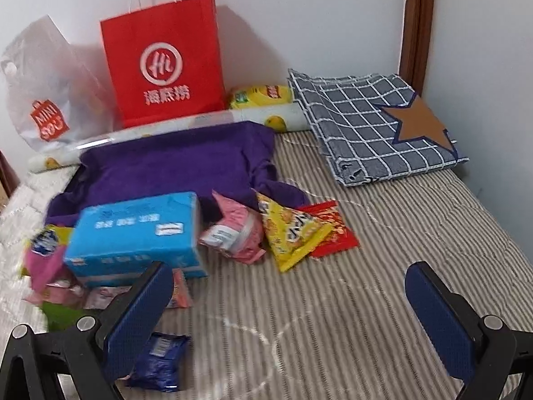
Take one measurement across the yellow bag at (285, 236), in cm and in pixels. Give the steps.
Physical span ≈ 6.1 cm
Edges: (275, 263), (296, 210)
Span in pixels = √((296 - 275)² + (263 - 210)²) = 57 px
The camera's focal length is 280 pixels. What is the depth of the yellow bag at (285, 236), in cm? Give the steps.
Distance from the camera = focal length · physical span / span in pixels = 280 · 6.1 / 57 = 30.0 cm
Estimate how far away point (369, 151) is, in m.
0.423
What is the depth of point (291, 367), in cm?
20.3
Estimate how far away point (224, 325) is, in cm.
23.3
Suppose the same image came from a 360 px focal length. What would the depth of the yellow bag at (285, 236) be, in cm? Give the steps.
Distance from the camera = focal length · physical span / span in pixels = 360 · 6.1 / 57 = 38.5 cm
